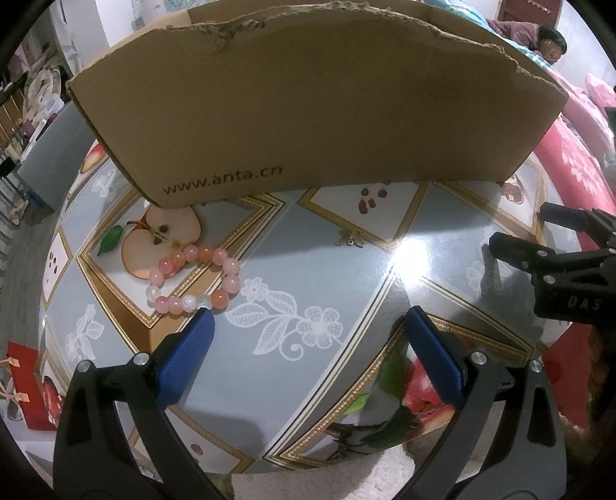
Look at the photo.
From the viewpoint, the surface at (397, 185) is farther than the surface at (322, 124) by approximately five centimetres.
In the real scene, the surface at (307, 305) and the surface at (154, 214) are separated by twelve centimetres, point to point.
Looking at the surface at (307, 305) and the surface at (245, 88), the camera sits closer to the surface at (245, 88).
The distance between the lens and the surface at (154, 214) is fourteen centimetres.
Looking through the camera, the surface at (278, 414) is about nine centimetres away.
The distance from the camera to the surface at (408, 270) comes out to twelve centimetres.
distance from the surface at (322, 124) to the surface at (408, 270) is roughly nine centimetres
